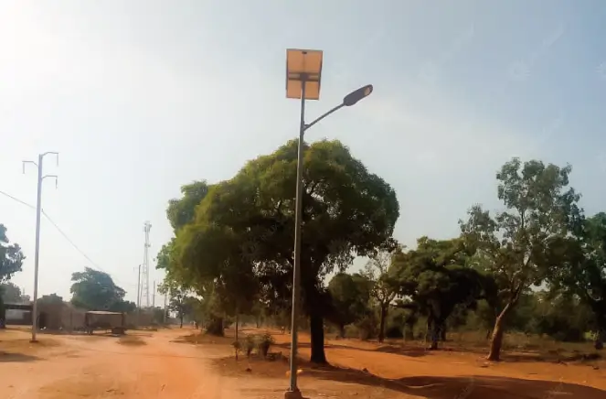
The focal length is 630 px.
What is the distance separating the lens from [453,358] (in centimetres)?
3997

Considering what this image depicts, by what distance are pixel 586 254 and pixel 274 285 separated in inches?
1024

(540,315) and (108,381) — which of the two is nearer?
(108,381)

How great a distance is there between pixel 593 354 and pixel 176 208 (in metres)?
28.3

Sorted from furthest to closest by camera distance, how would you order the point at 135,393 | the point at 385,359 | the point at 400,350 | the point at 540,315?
the point at 540,315
the point at 400,350
the point at 385,359
the point at 135,393

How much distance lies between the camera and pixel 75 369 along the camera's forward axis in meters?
23.0

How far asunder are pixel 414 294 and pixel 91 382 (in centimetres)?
3483

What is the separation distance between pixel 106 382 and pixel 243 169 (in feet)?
32.9

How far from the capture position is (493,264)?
3416 centimetres

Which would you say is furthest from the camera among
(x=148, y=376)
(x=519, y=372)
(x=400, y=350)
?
(x=400, y=350)

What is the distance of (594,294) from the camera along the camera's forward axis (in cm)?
4500

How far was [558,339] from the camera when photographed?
6531 centimetres

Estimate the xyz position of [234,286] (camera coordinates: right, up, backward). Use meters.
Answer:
(-2.58, -3.29, -23.77)

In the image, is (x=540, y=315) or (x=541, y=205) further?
(x=540, y=315)

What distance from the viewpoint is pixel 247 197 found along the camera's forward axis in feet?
78.9

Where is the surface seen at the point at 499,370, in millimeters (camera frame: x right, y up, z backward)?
(9578, -8308, -30766)

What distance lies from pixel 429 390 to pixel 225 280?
8350 millimetres

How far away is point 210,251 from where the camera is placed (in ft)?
74.6

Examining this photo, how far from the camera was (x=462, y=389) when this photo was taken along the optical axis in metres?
20.6

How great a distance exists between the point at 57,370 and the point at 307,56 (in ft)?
49.7

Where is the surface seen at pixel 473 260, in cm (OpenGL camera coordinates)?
(964, -343, -3559)

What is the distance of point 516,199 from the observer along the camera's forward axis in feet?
109
